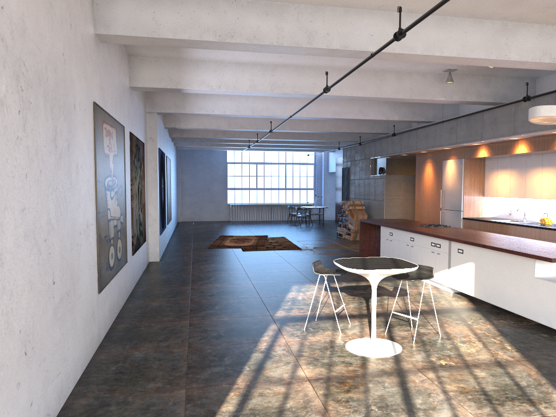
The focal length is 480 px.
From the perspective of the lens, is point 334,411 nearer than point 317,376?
Yes

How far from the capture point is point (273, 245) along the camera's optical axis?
47.3ft

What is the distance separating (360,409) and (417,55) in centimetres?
444

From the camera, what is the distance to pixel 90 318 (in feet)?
16.3

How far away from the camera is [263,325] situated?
6167 mm

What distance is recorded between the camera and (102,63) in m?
5.80

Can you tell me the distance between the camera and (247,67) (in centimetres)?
856

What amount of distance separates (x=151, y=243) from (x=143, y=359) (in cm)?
667

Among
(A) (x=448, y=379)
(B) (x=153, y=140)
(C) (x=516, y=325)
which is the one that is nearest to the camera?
(A) (x=448, y=379)

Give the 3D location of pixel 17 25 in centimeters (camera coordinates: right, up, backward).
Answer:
(-175, 121, -300)

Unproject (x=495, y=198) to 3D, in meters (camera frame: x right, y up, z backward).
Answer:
(4.71, 0.48, -11.51)

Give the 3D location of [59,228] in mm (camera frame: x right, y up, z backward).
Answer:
(-1925, -75, -3880)

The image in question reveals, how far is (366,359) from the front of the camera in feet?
16.3

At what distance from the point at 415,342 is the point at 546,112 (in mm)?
3238

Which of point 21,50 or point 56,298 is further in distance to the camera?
point 56,298

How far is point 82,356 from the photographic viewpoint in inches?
181

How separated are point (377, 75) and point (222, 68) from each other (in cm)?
289

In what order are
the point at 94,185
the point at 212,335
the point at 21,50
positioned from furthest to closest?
the point at 212,335 → the point at 94,185 → the point at 21,50

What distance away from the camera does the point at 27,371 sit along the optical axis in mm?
3100

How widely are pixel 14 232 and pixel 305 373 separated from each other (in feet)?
9.24

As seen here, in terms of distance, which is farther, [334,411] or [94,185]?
[94,185]

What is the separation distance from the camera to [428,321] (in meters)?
6.38

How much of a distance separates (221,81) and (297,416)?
6329 millimetres
